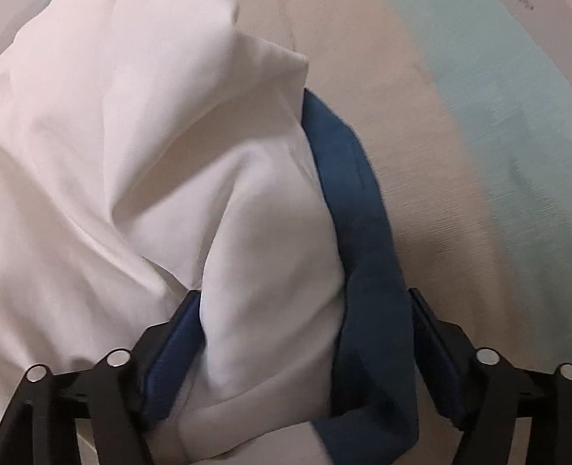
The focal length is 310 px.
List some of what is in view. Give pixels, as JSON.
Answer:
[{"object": "garment", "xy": [112, 169]}]

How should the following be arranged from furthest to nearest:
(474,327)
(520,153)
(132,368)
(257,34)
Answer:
(257,34), (520,153), (474,327), (132,368)

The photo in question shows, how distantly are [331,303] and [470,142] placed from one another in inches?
5.22

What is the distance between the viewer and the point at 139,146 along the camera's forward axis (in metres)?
0.08

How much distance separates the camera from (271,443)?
2.37 inches

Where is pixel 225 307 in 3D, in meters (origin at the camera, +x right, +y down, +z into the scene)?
(-0.015, 0.019, 0.078)

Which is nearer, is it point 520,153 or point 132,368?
point 132,368

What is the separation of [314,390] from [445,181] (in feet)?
0.41

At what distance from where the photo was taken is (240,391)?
0.08m

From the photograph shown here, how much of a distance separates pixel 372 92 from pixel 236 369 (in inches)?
6.61

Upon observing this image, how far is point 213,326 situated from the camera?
8.0 centimetres

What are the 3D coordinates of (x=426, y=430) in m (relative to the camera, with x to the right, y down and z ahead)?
(0.061, 0.090, 0.112)

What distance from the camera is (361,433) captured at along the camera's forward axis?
0.06 m

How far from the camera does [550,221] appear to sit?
12.9 cm

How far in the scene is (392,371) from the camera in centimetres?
6.9

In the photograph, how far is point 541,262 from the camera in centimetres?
12.4

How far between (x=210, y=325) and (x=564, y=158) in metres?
0.22

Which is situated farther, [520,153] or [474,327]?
[520,153]
